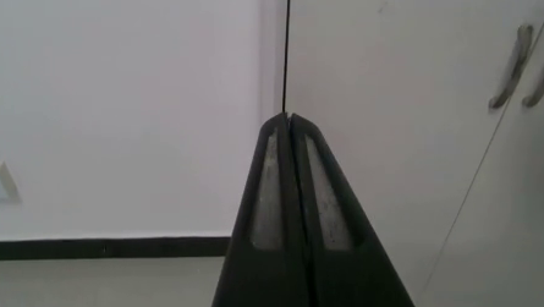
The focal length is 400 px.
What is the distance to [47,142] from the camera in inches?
25.46

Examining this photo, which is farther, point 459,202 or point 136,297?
point 136,297

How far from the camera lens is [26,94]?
0.59m

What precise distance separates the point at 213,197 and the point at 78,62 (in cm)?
33.0

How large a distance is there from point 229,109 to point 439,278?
0.40 metres

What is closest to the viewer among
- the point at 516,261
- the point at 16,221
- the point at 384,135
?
the point at 384,135

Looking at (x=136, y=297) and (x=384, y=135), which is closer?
(x=384, y=135)

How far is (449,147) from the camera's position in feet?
1.37

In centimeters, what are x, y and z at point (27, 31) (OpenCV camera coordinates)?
(-34.7, -17.3, 54.1)

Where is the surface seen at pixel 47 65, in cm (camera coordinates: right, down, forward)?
(-33.6, -13.1, 57.2)

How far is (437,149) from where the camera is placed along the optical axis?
418 mm

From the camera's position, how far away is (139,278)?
2.612 feet

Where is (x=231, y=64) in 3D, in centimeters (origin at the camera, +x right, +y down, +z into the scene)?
(-6.2, -13.5, 59.4)

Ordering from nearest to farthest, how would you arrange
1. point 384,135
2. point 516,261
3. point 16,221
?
point 384,135 → point 516,261 → point 16,221

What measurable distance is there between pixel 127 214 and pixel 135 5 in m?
0.40

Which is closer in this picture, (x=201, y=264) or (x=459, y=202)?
(x=459, y=202)

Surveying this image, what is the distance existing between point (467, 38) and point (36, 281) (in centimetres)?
85.1

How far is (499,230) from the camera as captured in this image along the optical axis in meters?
0.51

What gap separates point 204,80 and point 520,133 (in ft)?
1.37

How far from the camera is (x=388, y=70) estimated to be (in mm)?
353

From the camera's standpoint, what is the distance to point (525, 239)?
0.53m

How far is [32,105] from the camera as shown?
0.61 meters

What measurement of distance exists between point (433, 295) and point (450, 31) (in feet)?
1.42
